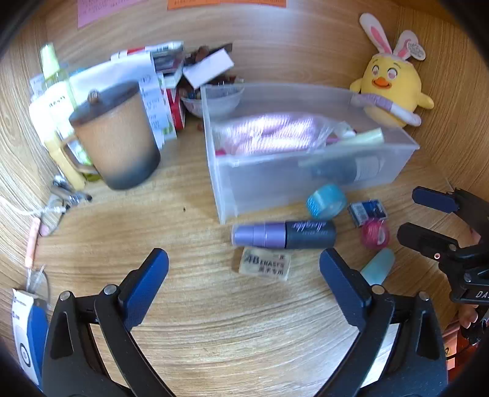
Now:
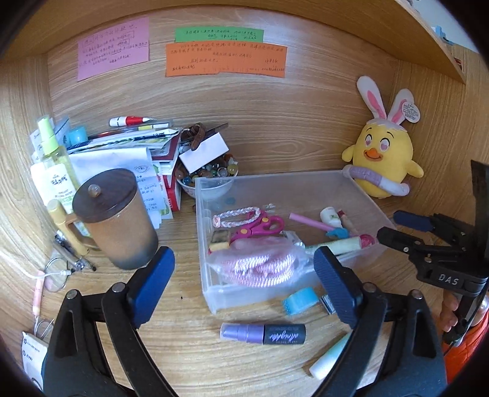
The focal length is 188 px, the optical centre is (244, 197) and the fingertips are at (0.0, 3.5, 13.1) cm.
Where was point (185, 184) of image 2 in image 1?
[189, 100]
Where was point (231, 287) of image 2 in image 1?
[243, 159]
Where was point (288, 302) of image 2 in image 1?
[313, 199]
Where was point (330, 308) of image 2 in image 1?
[357, 219]
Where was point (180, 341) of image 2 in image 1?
[180, 262]
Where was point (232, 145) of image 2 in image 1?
[237, 69]
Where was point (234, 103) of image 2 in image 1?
[237, 29]
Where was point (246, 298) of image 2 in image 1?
[261, 186]
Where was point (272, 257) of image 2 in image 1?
[288, 121]
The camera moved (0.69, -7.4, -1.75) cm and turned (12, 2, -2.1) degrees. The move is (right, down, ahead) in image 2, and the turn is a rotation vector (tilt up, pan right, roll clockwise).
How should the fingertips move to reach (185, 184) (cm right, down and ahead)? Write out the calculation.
In image 1: (189, 100)
Lens distortion: too large to triangulate
Depth ≈ 28.4 cm
Right of the camera ≈ -9.3 cm
Down from the camera ≈ -2.1 cm
Offset = (right, down, depth) - fingertips = (-9.3, -2.1, 28.4) - (0.0, 3.5, 13.1) = (-9.3, -5.6, 15.3) cm
Between the fingers? no
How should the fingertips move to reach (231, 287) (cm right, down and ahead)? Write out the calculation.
In image 1: (243, 159)
Lens distortion: too large to triangulate
Depth ≈ 14.1 cm
Right of the camera ≈ -1.1 cm
Down from the camera ≈ 7.4 cm
Offset = (right, down, depth) - fingertips = (-1.1, 7.4, 14.1) - (0.0, 3.5, 13.1) = (-1.1, 3.9, 1.0) cm
Between the fingers? no
